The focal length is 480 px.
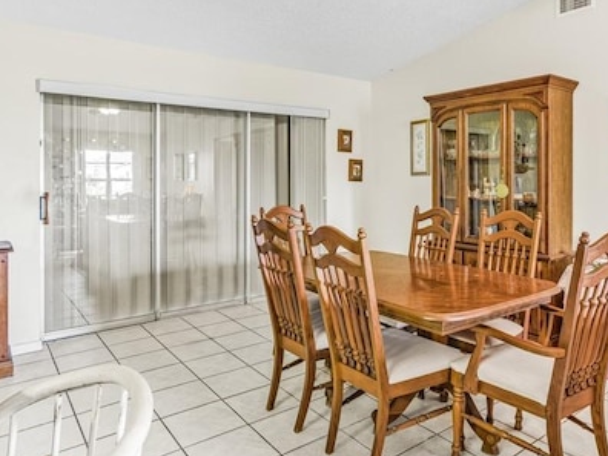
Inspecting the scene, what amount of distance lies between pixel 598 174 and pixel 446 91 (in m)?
1.62

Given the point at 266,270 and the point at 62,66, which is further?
the point at 62,66

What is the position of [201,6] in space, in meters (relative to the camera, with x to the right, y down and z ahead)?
(-0.73, -1.62, 3.48)

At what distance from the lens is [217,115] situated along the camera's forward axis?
453 cm

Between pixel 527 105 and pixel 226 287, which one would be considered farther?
pixel 226 287

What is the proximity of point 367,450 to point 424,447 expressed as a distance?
0.86ft

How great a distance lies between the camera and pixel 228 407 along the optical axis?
8.87 ft

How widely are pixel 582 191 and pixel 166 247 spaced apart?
347 cm

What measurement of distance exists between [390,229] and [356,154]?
3.16 feet

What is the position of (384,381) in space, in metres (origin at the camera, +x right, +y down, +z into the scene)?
(0.33, 0.61, 1.92)

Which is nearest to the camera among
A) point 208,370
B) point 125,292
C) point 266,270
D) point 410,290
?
point 410,290

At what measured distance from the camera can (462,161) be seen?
3.77m

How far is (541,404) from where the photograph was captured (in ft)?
5.66

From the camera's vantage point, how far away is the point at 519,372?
6.04 feet

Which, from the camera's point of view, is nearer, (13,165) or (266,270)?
(266,270)

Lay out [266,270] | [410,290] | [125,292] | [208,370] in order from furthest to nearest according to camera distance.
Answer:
[125,292], [208,370], [266,270], [410,290]

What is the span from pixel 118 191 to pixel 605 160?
3808mm

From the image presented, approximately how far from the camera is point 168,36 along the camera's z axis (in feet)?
12.8

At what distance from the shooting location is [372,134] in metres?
5.33

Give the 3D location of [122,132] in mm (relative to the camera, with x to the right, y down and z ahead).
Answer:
(-1489, -800, 4108)

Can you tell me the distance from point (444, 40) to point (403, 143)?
111 centimetres

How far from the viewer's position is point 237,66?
448 centimetres

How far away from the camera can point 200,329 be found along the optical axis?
4080mm
